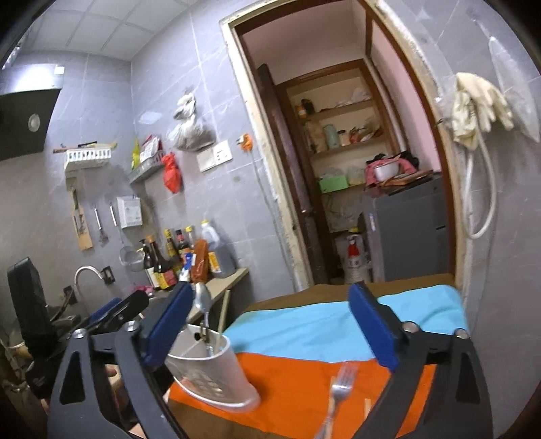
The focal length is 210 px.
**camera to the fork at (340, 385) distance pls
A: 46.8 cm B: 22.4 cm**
B: 22.4 cm

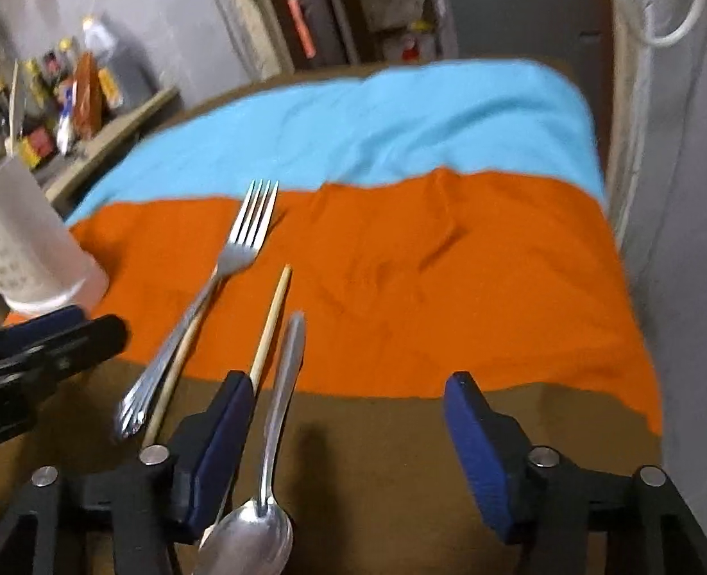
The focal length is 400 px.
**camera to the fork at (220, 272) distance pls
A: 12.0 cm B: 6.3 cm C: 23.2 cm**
C: 23.2 cm

